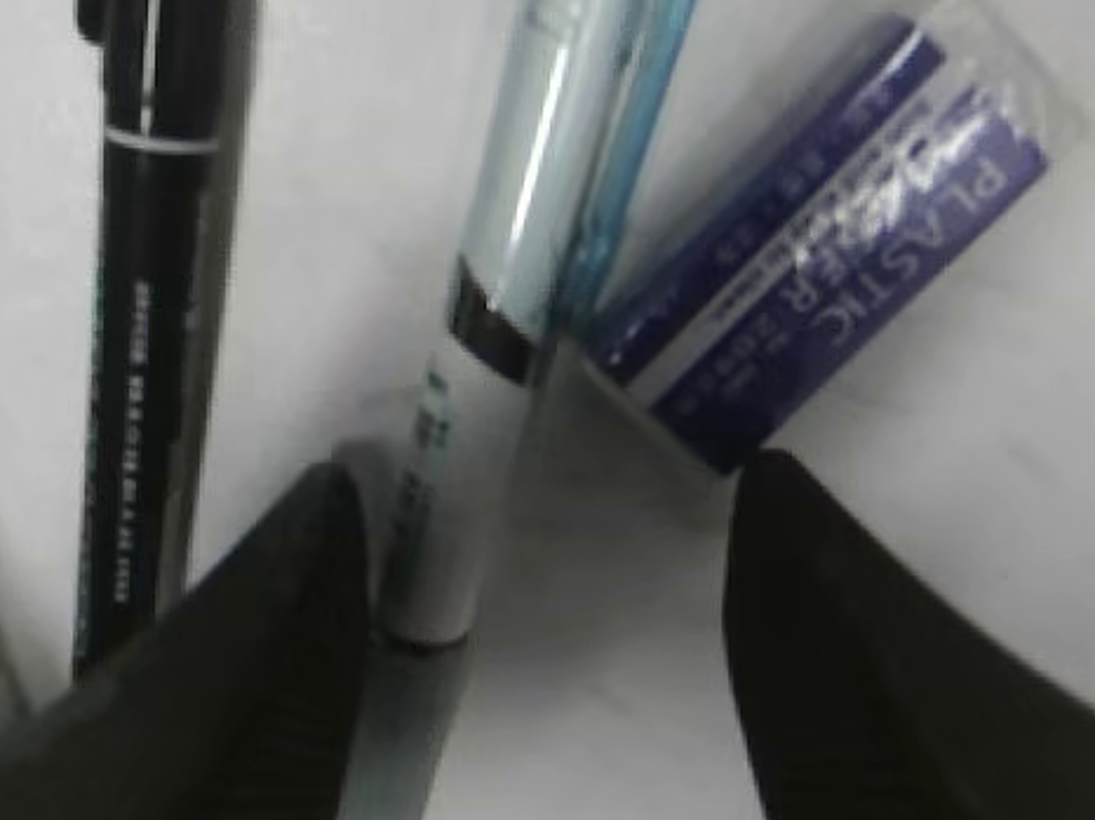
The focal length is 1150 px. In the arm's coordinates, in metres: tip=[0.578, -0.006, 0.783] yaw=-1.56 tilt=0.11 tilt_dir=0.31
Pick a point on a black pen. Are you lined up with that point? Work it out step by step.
Black pen: pixel (158, 212)
Going straight down, the gripper lands at: (551, 533)
Error right in the image ≈ -0.034 m
Error up in the image ≈ 0.038 m
Image right, in the arm's axes = (cos(yaw), sin(yaw)) = (cos(-1.56), sin(-1.56)) = (0.011, -1.000)
Image up, in the arm's axes = (-sin(yaw), cos(yaw)) = (1.000, 0.011)
Move = error right * image right + error up * image up = -0.034 * (0.011, -1.000) + 0.038 * (1.000, 0.011) = (0.038, 0.034) m
Goal = tip + move = (0.578, -0.006) + (0.038, 0.034) = (0.616, 0.028) m
Distance to move = sqrt(0.038^2 + 0.034^2) = 0.051 m
Lined up (within 0.02 m)? 0.051 >= 0.02, so no
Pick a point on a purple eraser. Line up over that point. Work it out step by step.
Purple eraser: pixel (837, 257)
Going straight down, the gripper lands at: (551, 533)
Error right in the image ≈ 0.026 m
Error up in the image ≈ 0.035 m
Image right, in the arm's axes = (cos(yaw), sin(yaw)) = (cos(-1.56), sin(-1.56)) = (0.011, -1.000)
Image up, in the arm's axes = (-sin(yaw), cos(yaw)) = (1.000, 0.011)
Move = error right * image right + error up * image up = 0.026 * (0.011, -1.000) + 0.035 * (1.000, 0.011) = (0.035, -0.026) m
Goal = tip + move = (0.578, -0.006) + (0.035, -0.026) = (0.613, -0.032) m
Distance to move = sqrt(0.035^2 + (-0.026)^2) = 0.044 m
Lined up to begin with (within 0.02 m)? 0.044 >= 0.02, so no
